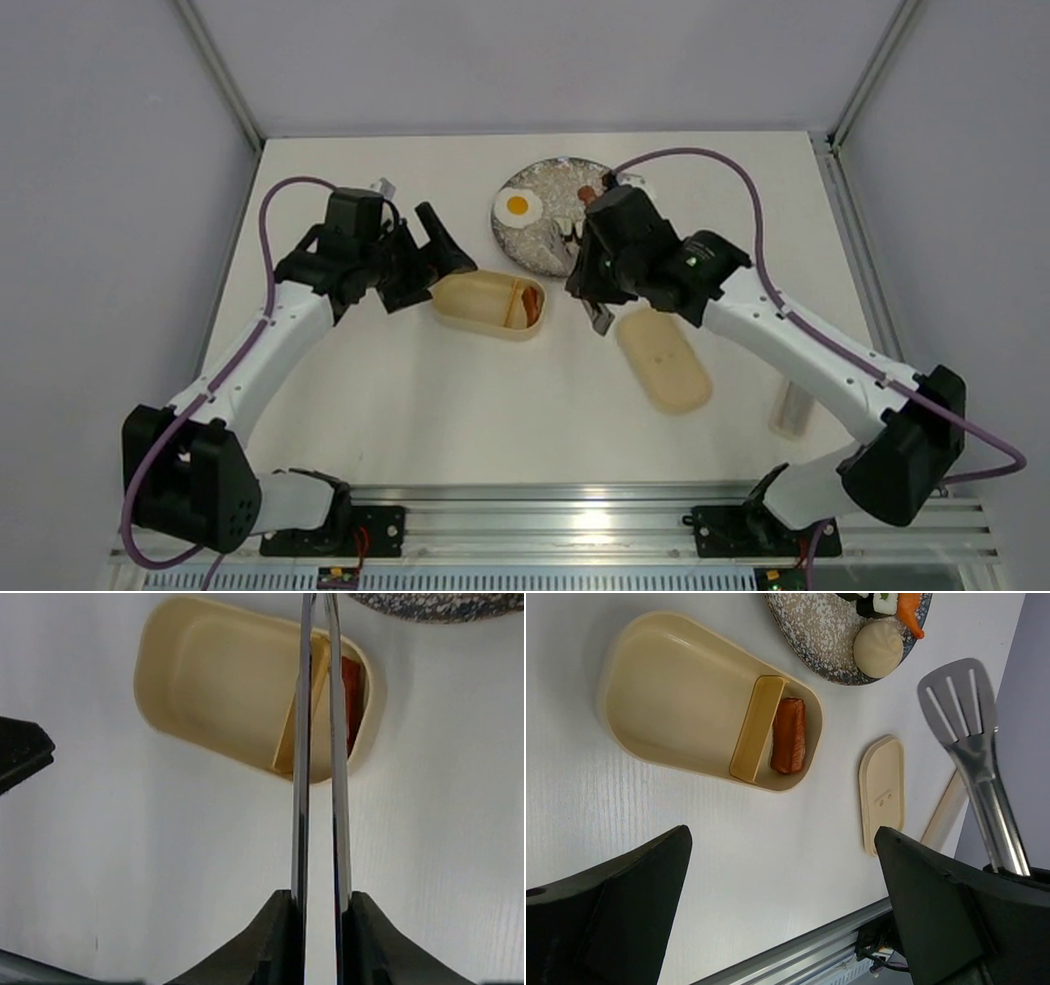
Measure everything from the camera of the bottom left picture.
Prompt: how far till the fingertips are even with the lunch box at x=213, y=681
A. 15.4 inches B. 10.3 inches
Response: B.

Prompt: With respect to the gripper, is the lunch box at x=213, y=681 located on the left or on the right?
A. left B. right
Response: A.

